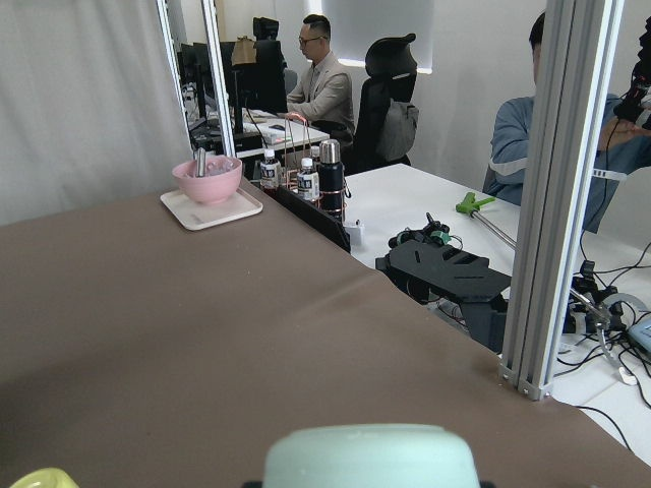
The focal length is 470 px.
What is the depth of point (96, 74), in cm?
184.1
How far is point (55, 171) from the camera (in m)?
1.89
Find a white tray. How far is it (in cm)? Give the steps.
Location: (195, 216)
Endpoints: (170, 210), (262, 207)
Apparent size = √((262 − 170)² + (210 − 207)²) = 92 px
Physical size ≈ 26.5 cm
Depth = focal length × physical size ÷ apparent size = 470 × 26.5 ÷ 92 = 135.4 cm
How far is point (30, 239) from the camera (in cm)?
123.2
